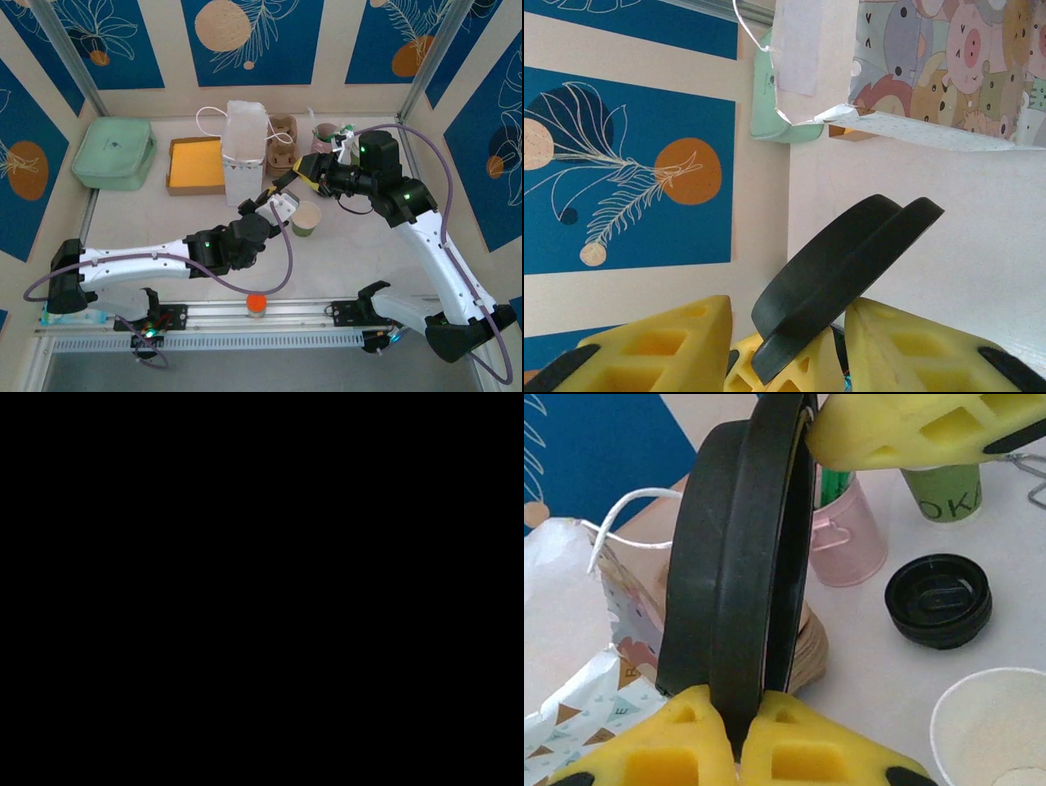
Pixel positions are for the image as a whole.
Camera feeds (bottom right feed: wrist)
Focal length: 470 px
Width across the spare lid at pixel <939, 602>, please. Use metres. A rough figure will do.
Probably around 0.09 m.
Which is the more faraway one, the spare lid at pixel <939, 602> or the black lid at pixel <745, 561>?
I think the spare lid.
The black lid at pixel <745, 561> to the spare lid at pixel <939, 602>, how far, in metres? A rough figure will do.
Somewhere around 0.41 m.
